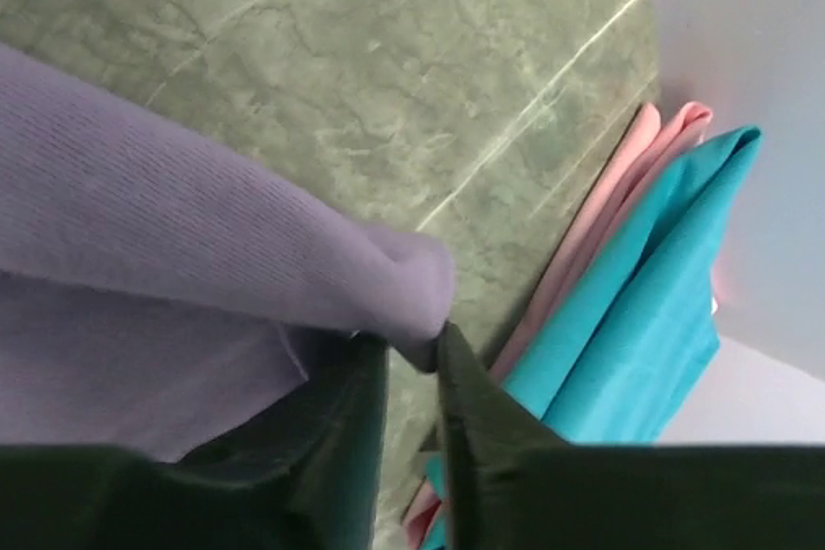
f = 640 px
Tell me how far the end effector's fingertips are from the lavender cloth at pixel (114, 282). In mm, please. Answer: approximately 71 mm
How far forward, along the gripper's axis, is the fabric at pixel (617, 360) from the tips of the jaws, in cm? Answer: approximately 3.8 cm
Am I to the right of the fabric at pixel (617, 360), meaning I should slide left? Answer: no
